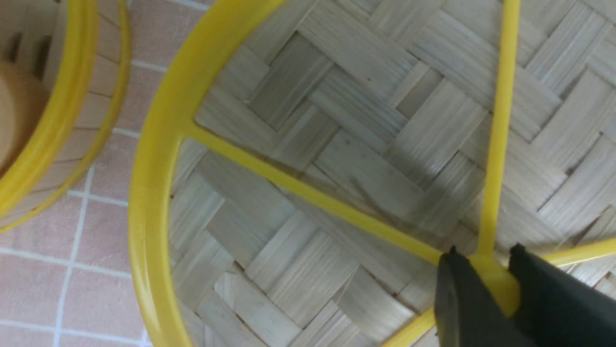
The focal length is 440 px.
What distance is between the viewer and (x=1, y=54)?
0.734 ft

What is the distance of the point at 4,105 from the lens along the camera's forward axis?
0.603ft

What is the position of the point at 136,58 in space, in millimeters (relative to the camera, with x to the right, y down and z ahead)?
(-96, -67, 247)

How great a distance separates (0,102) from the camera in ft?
0.602

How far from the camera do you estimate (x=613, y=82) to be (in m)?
0.163

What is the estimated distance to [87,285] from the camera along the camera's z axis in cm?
25.4

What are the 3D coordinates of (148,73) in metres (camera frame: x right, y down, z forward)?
(-0.091, -0.059, 0.249)

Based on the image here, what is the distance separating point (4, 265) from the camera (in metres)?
0.251

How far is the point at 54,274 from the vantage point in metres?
0.254

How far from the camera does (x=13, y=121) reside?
0.184 metres

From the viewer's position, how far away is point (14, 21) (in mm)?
224
